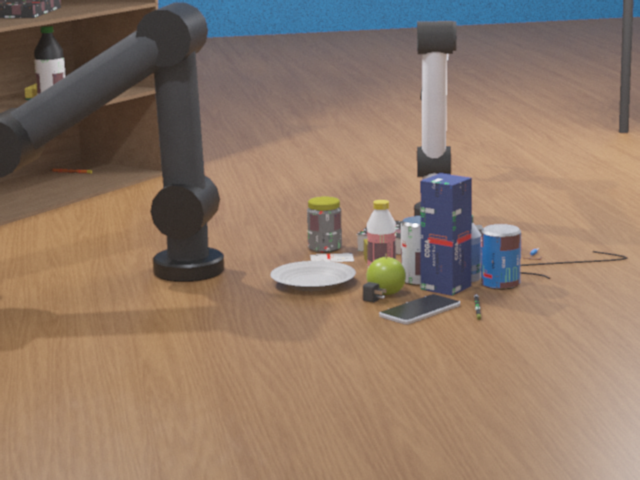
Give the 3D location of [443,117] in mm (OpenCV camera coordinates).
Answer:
(266, -264, 3085)

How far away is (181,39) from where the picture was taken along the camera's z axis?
2.664m

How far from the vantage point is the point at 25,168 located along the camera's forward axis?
3676 millimetres

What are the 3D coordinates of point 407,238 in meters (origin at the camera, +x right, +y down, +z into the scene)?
(0.166, -0.003, 2.711)

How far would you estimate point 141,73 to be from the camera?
268.2 cm

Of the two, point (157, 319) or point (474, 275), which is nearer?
point (157, 319)

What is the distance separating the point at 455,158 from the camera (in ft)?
12.436

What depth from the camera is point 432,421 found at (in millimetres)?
2100

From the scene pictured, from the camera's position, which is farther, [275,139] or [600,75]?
[600,75]

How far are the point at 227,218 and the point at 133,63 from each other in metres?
0.660

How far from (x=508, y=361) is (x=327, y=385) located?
1.012 ft

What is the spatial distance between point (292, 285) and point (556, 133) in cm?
160.4

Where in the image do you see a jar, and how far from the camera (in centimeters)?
[324,224], 293.9 centimeters

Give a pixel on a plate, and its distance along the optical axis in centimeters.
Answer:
(313,275), 279.8 centimeters

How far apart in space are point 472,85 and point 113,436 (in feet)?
9.939

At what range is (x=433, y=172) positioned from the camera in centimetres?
313.9

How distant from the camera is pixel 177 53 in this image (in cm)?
267.3

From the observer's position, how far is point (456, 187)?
8.598 ft

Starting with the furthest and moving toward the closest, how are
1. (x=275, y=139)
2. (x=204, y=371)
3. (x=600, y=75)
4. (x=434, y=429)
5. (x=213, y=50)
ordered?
(x=213, y=50) → (x=600, y=75) → (x=275, y=139) → (x=204, y=371) → (x=434, y=429)
